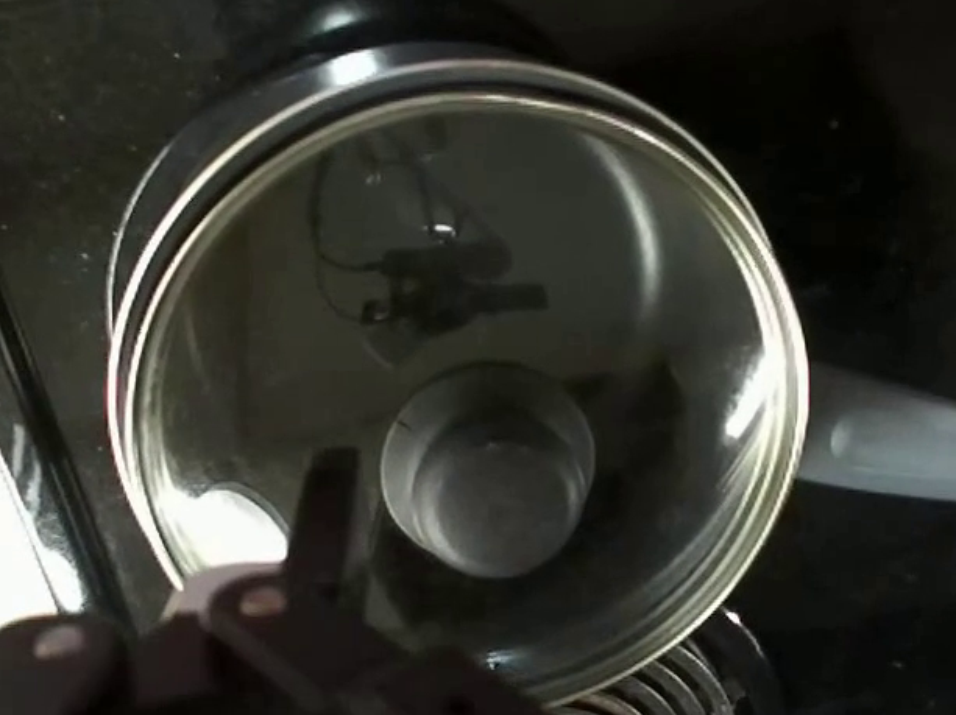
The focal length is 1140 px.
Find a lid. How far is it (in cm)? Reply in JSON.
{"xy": [471, 295], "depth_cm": 40.2}
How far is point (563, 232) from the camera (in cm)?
39.4
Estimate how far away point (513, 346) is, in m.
0.41
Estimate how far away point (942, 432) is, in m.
0.36
